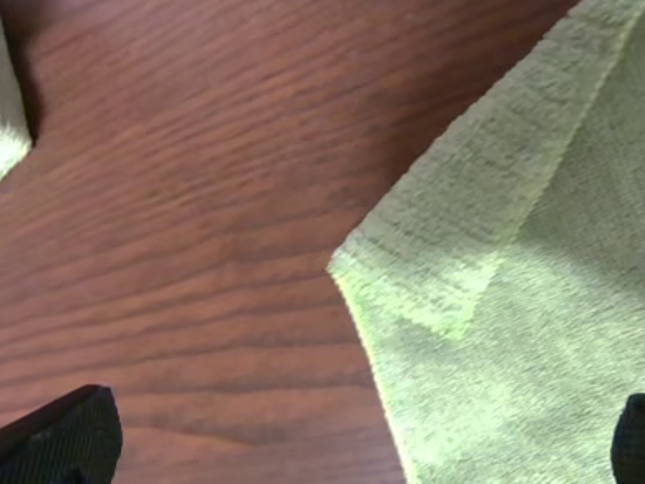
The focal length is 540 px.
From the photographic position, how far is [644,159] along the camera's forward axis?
14.3 cm

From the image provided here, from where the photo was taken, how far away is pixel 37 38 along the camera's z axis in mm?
271

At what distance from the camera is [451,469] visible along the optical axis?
16.8 centimetres

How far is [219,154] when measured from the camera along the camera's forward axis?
21.6 centimetres

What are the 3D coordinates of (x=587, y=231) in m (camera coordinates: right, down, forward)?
(0.077, -0.003, 0.150)

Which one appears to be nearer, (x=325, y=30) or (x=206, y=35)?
(x=325, y=30)

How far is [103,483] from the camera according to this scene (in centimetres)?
9.6

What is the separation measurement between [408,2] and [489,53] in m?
0.035

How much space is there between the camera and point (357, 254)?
176mm

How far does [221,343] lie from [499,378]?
10.8cm

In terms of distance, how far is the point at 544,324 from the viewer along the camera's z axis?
0.507 ft

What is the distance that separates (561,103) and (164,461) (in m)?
0.203

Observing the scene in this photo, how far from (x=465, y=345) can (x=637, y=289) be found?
52 mm

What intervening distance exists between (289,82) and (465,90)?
6.7 centimetres

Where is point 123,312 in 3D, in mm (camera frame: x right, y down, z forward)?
(-86, 30, 241)

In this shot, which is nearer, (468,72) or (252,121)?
(468,72)

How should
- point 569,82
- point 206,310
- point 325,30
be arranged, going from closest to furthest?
point 569,82 → point 325,30 → point 206,310

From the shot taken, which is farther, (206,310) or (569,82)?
(206,310)

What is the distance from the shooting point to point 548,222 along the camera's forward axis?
155mm

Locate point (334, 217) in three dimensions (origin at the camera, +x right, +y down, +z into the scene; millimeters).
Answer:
(4, -9, 191)

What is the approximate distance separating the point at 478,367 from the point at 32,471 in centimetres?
12.4

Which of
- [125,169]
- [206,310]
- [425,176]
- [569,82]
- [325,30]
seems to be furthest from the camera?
[125,169]

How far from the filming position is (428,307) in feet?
0.546
